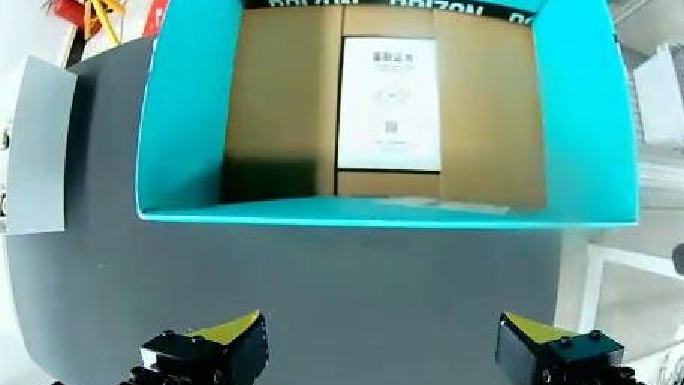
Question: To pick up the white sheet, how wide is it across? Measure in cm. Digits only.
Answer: 11.1

